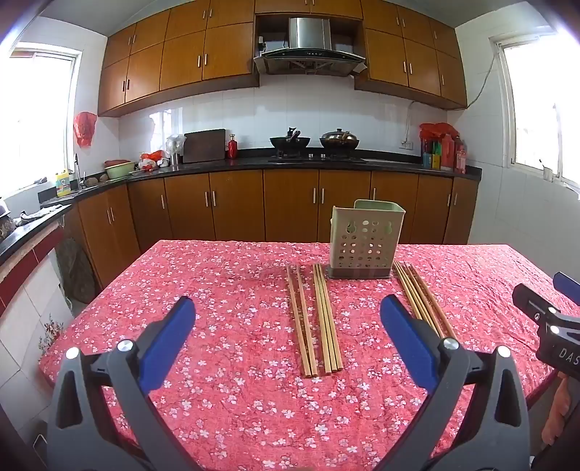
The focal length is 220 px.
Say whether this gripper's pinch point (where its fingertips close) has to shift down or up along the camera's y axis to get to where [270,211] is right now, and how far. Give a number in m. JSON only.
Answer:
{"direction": "up", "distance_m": 0.209}

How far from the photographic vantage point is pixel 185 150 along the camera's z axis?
1807 millimetres

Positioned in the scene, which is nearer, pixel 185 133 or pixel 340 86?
pixel 340 86

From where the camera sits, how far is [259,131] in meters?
1.838

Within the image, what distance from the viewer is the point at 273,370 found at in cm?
23.2

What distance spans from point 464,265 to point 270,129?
1.845 meters

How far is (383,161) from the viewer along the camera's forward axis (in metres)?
1.812

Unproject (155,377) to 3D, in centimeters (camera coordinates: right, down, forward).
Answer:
(-5.2, 5.5, 6.2)

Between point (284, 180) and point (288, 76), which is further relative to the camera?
point (288, 76)

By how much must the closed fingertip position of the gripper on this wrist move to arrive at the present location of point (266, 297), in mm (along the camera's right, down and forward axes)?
(-37, 68, 238)

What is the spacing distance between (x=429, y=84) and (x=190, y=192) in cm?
219.7

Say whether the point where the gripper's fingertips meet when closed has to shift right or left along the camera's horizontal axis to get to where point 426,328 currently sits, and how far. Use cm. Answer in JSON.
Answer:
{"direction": "right", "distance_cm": 5.8}

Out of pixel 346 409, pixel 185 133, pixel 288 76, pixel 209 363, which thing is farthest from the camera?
pixel 185 133

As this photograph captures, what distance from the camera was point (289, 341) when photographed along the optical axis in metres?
0.279

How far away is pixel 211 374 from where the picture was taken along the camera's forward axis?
0.220 metres

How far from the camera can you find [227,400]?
0.188 meters

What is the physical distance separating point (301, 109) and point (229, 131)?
2.226ft

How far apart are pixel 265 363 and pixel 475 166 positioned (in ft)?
7.594

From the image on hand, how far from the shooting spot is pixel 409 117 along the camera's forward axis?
176.4 cm

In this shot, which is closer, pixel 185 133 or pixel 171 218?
pixel 171 218

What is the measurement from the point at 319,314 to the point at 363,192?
1346 mm

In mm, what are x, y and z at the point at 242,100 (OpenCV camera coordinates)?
(-422, -1241, 1723)

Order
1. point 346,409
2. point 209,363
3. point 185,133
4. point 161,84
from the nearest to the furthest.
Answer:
1. point 346,409
2. point 209,363
3. point 161,84
4. point 185,133

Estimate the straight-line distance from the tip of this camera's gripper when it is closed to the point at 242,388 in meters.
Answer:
0.165

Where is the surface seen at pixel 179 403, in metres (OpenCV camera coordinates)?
(-0.122, 0.185, 0.172)

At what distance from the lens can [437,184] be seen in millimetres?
1469

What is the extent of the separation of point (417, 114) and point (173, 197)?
2379mm
